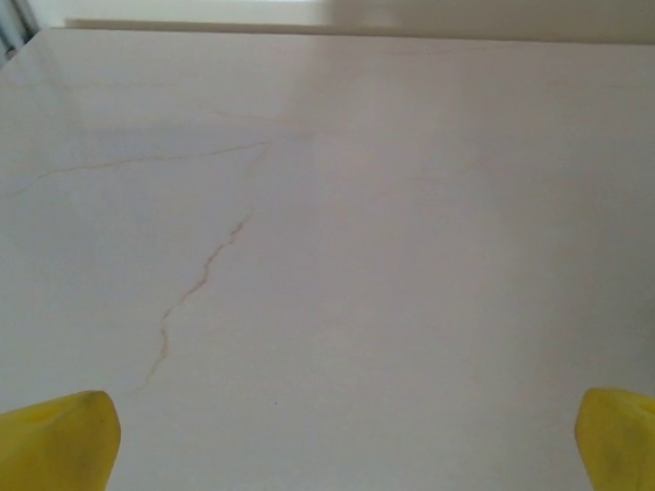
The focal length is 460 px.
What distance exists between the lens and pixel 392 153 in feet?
0.938

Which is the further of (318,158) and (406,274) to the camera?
(318,158)

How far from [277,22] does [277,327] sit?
31.9 centimetres

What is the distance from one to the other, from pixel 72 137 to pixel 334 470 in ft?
0.853

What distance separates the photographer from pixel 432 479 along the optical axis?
0.533 ft

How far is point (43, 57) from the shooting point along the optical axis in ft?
1.195

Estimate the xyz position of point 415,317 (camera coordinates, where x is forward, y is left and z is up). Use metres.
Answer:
(0.207, -0.040, -0.032)

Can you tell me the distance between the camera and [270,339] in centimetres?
20.0

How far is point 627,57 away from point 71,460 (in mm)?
458

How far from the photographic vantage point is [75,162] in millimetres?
280

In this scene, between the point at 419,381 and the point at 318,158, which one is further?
the point at 318,158

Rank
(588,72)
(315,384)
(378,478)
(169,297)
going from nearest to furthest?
1. (378,478)
2. (315,384)
3. (169,297)
4. (588,72)

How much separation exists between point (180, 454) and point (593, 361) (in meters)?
0.172

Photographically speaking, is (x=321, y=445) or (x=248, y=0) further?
(x=248, y=0)

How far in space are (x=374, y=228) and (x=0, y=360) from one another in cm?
17.9

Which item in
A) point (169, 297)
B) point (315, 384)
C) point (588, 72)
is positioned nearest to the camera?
point (315, 384)

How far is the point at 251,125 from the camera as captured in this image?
0.305 metres

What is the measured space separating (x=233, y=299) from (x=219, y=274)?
0.057 ft

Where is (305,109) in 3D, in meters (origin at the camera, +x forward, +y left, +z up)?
(0.317, 0.015, 0.094)

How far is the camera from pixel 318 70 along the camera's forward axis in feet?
1.162

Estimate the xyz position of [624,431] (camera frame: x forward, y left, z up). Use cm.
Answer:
(7.8, -5.2, -3.3)

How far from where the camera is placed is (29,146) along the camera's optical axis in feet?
0.952

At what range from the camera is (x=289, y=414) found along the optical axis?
178 millimetres
